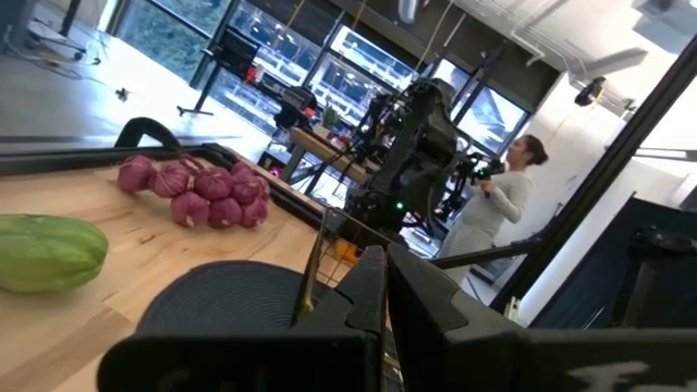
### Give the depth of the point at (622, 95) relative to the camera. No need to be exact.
Roughly 411 centimetres from the viewpoint.

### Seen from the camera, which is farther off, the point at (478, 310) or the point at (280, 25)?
My answer is the point at (280, 25).

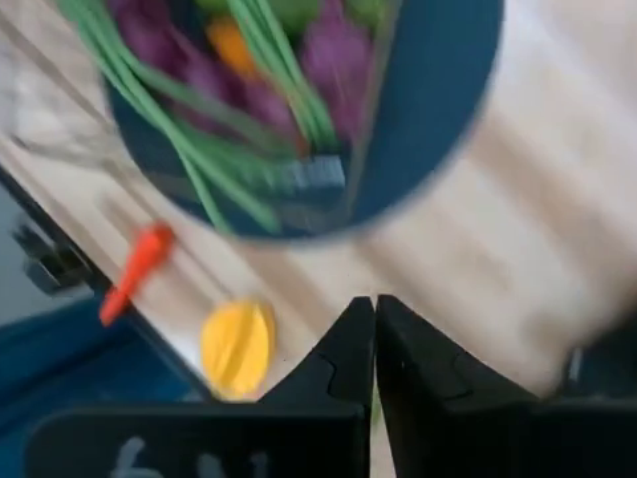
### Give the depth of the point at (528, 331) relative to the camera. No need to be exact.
Roughly 37 centimetres from the viewpoint.

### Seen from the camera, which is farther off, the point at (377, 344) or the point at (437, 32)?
My answer is the point at (437, 32).

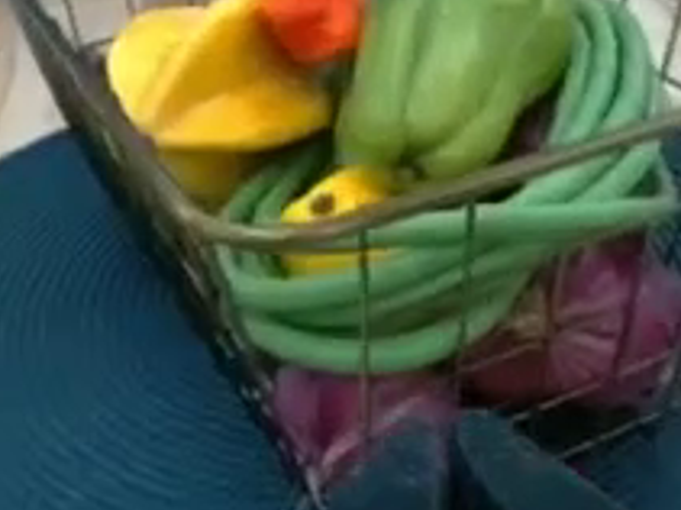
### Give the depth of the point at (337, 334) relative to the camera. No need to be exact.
Roughly 25 centimetres from the viewpoint.

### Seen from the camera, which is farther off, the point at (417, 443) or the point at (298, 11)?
My answer is the point at (298, 11).

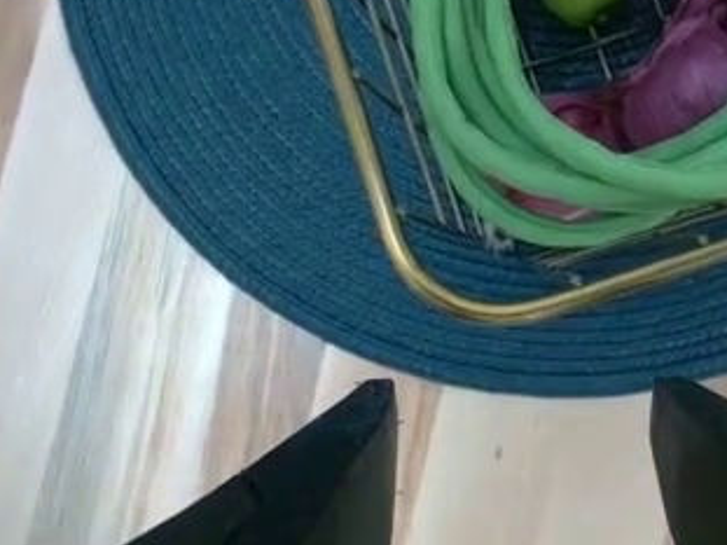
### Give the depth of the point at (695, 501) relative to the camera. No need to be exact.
Roughly 9 centimetres from the viewpoint.

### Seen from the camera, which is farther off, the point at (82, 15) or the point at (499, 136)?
My answer is the point at (82, 15).

